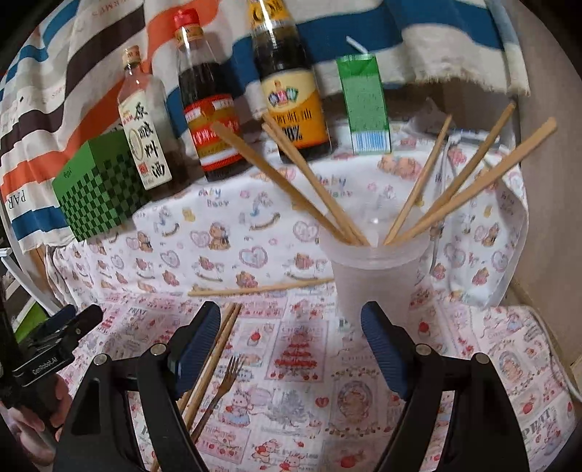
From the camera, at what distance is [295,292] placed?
277 mm

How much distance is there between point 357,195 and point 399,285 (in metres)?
0.10

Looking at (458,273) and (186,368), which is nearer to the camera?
(186,368)

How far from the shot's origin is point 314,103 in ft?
0.63

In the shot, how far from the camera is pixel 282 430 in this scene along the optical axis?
13.1 centimetres

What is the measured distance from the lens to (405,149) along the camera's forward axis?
203 millimetres

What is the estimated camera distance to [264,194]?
229 millimetres

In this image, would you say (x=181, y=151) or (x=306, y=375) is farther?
(x=181, y=151)

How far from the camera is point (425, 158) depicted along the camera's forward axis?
0.19 metres

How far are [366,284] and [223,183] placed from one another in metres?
0.18

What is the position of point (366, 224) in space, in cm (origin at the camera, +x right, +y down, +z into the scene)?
(7.9, -2.1, 22.3)

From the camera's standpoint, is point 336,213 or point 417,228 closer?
point 417,228

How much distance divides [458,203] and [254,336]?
0.744 feet

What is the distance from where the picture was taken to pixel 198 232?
262 mm

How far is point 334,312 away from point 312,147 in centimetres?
17.8

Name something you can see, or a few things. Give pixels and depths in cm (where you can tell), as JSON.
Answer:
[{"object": "wall", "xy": [545, 218]}, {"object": "frosted plastic cup", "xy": [374, 283], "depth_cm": 16.3}, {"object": "green carton", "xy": [363, 105], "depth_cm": 18.0}, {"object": "small wooden fork", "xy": [227, 381], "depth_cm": 18.0}]

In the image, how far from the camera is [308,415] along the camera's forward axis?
0.459 feet

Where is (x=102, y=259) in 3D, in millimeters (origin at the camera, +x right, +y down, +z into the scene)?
(-367, 28, 316)
